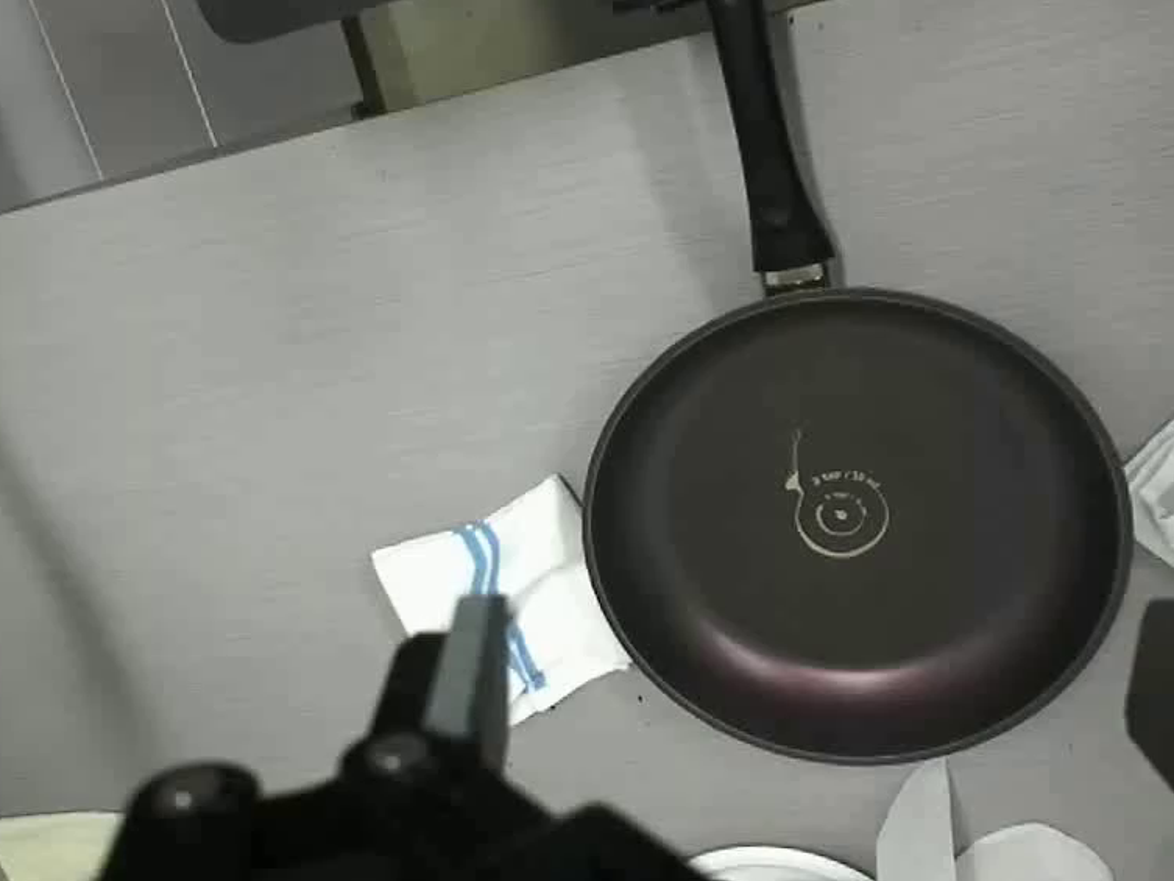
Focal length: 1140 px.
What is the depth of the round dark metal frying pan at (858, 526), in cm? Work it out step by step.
Physical size ~ 25.5 cm
Edge pixels: (586, 540), (917, 295)
Size in the image = sqrt((917 - 586)**2 + (540 - 295)**2) = 412 px
Depth = focal length * physical size / size in the image = 1140 * 25.5 / 412 = 70.6 cm
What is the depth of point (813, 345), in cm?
68.8
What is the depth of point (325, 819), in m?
0.12
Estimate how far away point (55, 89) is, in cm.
77.4
